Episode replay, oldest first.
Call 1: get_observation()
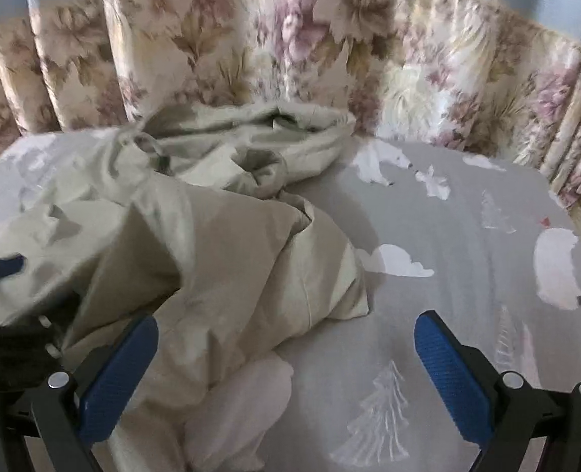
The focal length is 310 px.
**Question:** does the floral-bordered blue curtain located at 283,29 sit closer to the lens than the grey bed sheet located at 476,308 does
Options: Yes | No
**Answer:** No

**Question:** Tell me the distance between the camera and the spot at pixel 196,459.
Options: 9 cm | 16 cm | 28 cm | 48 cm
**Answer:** 16 cm

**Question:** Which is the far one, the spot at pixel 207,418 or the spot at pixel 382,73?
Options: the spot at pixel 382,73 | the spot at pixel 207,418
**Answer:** the spot at pixel 382,73

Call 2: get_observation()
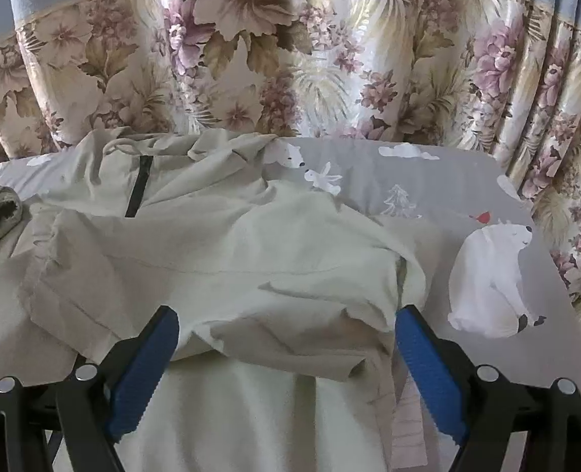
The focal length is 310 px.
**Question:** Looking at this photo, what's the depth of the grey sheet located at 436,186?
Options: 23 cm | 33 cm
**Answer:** 33 cm

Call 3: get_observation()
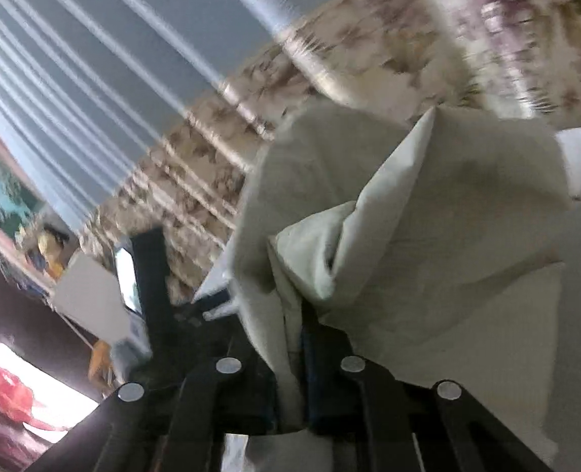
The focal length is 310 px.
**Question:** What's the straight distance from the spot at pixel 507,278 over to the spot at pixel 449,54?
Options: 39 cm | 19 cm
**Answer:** 39 cm

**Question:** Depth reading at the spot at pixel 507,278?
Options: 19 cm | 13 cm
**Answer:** 13 cm

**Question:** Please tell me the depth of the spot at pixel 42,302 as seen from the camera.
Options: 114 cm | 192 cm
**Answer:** 192 cm

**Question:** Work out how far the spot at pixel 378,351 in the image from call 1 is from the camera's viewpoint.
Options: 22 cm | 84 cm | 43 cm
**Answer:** 22 cm

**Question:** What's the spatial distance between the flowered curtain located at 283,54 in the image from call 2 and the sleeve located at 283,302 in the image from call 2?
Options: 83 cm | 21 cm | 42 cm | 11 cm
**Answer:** 42 cm

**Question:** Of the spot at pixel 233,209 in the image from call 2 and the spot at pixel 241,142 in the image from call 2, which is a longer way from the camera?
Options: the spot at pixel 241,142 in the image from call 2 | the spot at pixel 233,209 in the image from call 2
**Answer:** the spot at pixel 241,142 in the image from call 2

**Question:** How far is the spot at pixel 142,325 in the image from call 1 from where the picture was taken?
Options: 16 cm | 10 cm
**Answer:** 10 cm

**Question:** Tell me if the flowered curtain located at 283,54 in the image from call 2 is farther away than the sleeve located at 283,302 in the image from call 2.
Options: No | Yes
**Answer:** Yes

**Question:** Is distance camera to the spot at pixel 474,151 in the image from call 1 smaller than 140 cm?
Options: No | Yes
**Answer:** Yes

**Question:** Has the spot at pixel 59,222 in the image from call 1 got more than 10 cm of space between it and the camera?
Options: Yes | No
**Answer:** Yes

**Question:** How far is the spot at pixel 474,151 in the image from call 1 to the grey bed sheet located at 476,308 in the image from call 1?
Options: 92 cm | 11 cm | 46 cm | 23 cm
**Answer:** 46 cm

